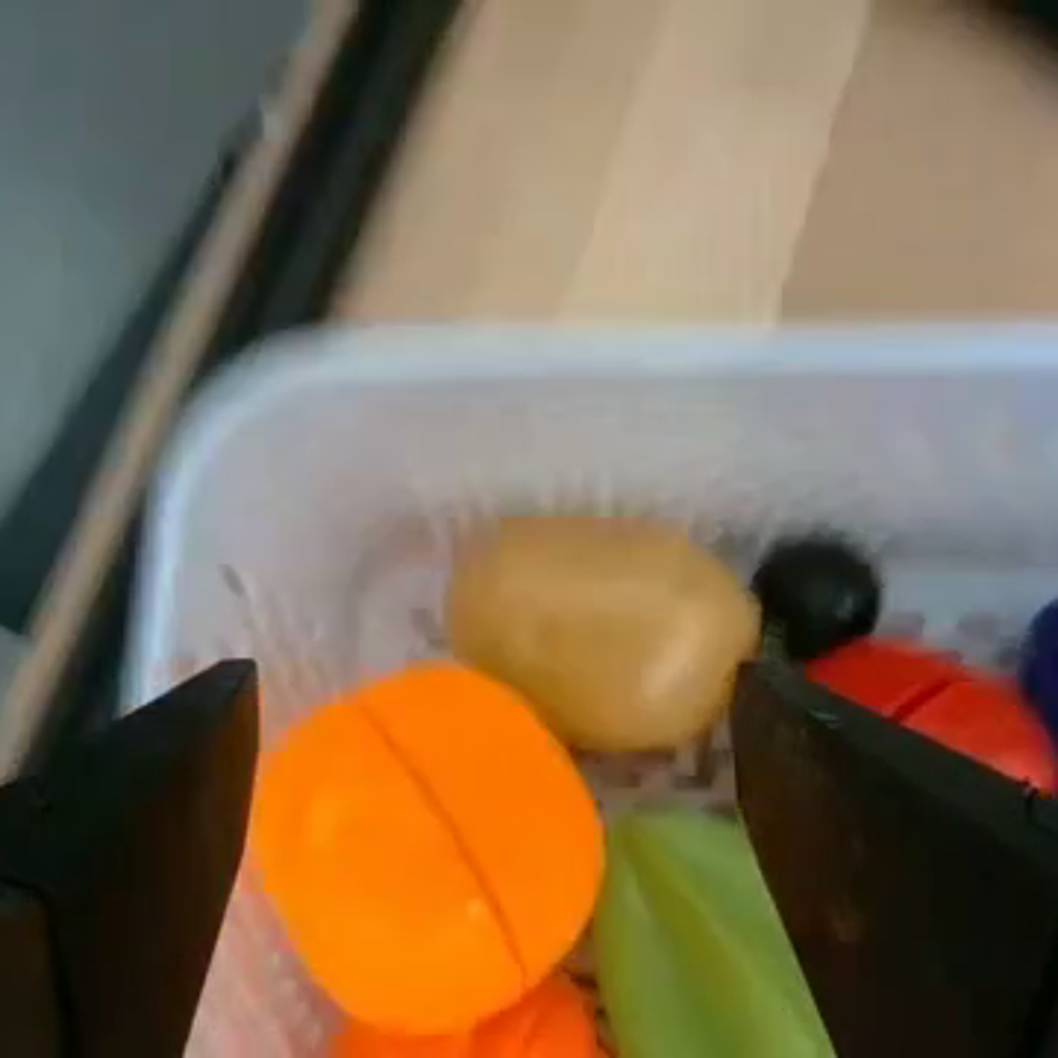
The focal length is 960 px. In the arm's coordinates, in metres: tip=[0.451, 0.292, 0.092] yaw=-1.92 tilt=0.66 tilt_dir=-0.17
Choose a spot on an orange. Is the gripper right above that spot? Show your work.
Orange: pixel (421, 821)
Going straight down, the gripper lands at: (511, 722)
Error right in the picture ≈ -0.011 m
Error up in the picture ≈ -0.014 m
Picture right, in the arm's axes = (cos(yaw), sin(yaw)) = (cos(-1.92), sin(-1.92)) = (-0.342, -0.940)
Picture up, in the arm's axes = (-sin(yaw), cos(yaw)) = (0.940, -0.342)
Move = error right * picture right + error up * picture up = -0.011 * (-0.342, -0.940) + (-0.014) * (0.940, -0.342) = (-0.009, 0.015) m
New position = tip + move = (0.451, 0.292) + (-0.009, 0.015) = (0.442, 0.307) m
Length of the move = sqrt((-0.009)^2 + 0.015^2) = 0.017 m
Lined up (within 0.02 m)? 0.017 < 0.02, so yes
